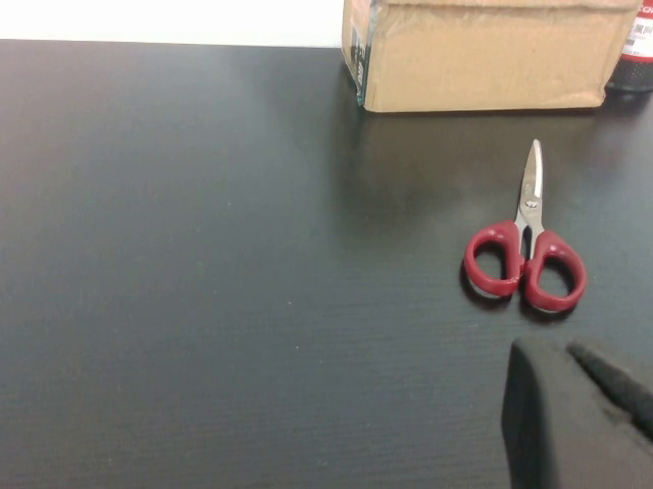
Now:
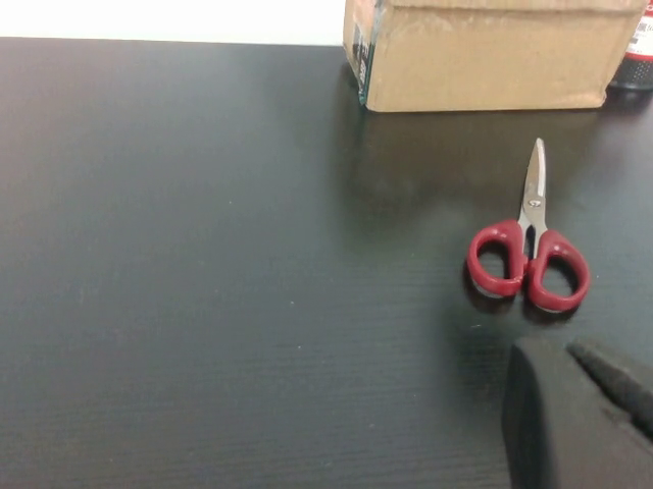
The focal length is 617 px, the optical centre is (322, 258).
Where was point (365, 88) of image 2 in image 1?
[363, 89]
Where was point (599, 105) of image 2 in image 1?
[598, 104]
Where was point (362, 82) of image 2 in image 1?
[360, 83]
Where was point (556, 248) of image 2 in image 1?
[552, 248]
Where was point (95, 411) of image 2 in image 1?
[93, 410]
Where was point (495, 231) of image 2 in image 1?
[492, 232]
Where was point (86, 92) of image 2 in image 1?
[84, 94]
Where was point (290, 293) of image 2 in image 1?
[288, 294]
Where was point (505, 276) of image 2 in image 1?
[502, 276]
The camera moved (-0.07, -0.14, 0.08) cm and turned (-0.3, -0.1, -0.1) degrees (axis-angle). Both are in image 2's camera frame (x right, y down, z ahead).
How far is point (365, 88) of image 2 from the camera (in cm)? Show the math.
In image 1: (363, 89)
Lens distortion: small
Without the rotation = (363, 89) rotated by (0.3, 0.1, 0.1) degrees = (364, 86)
Disparity in y = 86 - 88 = -2 px, too small to triangulate
Estimated depth ≈ 46.7 cm
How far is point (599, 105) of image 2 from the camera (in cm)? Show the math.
In image 1: (598, 104)
Lens distortion: small
Without the rotation = (598, 104) rotated by (0.3, 0.1, 0.1) degrees = (600, 101)
Disparity in y = 101 - 105 = -4 px, too small to triangulate
Estimated depth ≈ 50.5 cm
